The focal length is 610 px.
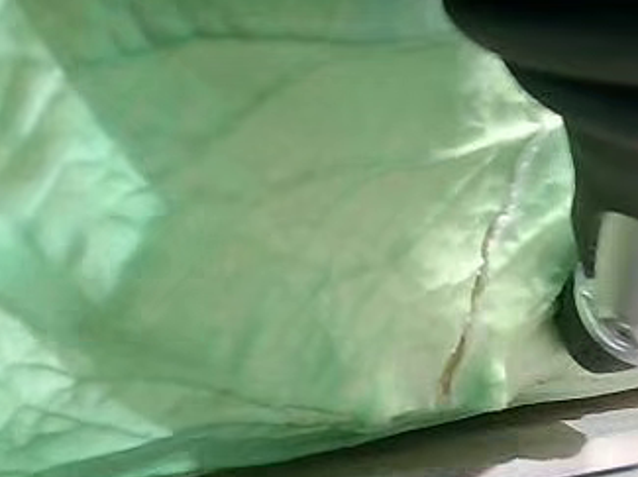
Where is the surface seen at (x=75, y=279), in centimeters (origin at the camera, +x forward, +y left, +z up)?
(8.5, 3.5, -0.6)

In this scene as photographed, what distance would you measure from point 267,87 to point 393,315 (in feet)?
0.14

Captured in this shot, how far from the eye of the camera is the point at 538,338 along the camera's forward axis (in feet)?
0.37

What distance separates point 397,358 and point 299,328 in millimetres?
17

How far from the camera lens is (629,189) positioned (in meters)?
0.07

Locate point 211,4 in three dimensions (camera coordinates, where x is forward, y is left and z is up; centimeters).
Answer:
(8.7, 1.6, 3.4)

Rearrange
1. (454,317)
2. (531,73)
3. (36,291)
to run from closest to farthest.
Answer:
(531,73), (36,291), (454,317)

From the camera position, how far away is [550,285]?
11.0 centimetres

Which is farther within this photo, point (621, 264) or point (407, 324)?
point (407, 324)

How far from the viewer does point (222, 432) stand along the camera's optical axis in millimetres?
99

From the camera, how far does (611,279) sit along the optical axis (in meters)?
0.09

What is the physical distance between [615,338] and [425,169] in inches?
1.50

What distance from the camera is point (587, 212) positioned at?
0.08 m

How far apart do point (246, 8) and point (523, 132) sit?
0.156ft

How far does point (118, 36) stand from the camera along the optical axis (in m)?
0.08

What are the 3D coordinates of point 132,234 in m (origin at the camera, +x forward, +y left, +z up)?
(0.087, 0.027, 0.000)

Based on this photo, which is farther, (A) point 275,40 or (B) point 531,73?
(A) point 275,40

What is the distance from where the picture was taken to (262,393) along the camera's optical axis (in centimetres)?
9.8

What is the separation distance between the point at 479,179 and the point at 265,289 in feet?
0.12

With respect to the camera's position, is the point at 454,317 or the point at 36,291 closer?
the point at 36,291

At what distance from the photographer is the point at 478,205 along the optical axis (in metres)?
0.10

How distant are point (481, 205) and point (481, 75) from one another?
0.02 meters

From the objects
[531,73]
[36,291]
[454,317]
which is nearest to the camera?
[531,73]
